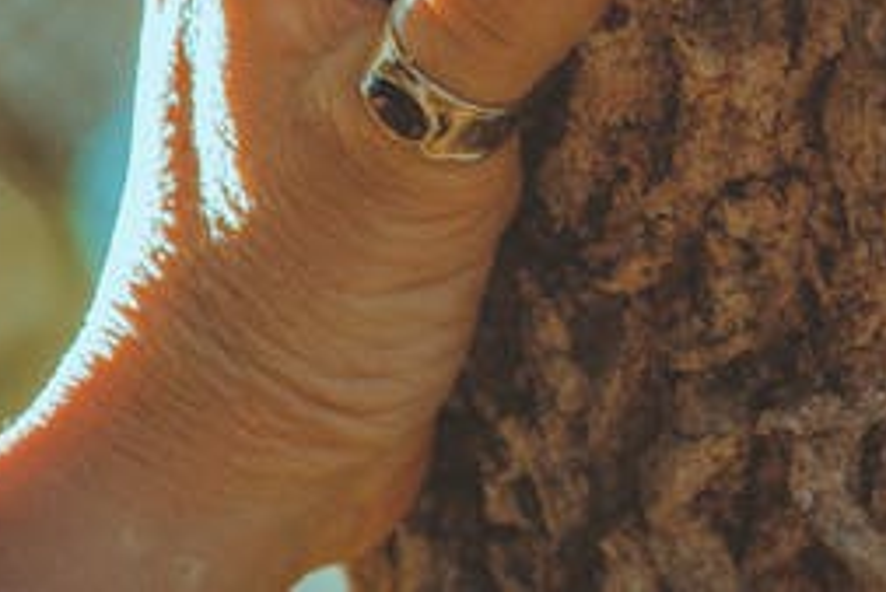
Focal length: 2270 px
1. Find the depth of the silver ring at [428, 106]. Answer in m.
0.299 m
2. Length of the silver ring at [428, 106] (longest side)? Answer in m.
0.020 m
